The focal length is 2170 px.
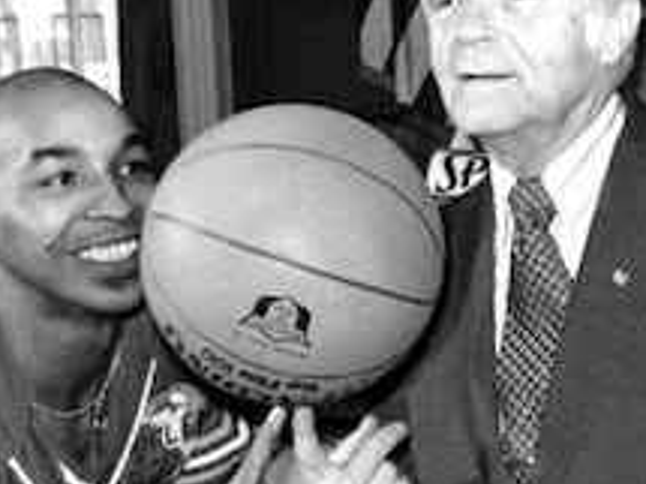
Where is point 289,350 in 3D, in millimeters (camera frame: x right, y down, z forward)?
(-37, 121, 2442)

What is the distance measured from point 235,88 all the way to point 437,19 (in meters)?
4.60

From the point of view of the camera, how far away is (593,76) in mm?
2293

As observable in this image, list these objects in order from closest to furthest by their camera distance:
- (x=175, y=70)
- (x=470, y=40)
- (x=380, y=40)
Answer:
(x=470, y=40)
(x=380, y=40)
(x=175, y=70)

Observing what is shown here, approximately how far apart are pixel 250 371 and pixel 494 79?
1.54 feet

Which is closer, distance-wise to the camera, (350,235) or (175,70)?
(350,235)

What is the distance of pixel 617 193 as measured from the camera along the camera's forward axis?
2.28 meters

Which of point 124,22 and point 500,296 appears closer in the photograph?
point 500,296

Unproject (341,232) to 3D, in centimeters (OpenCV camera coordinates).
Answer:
(2, -1, 242)

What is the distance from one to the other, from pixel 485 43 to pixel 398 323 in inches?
13.4

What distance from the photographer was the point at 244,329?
8.01ft

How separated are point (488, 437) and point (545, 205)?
0.84 feet

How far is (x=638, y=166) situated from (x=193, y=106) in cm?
469

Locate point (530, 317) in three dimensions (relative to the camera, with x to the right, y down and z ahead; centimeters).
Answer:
(22, 8, 234)

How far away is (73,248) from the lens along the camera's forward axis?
2587 mm

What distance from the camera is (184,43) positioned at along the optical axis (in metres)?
6.92

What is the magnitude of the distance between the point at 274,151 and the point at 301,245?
5.3 inches

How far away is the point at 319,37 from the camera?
6.72 meters

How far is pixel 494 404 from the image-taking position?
7.68 ft

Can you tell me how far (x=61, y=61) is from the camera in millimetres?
7578

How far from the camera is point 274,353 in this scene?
2.45 metres

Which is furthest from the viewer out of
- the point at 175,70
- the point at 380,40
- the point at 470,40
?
the point at 175,70

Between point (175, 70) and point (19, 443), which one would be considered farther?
point (175, 70)
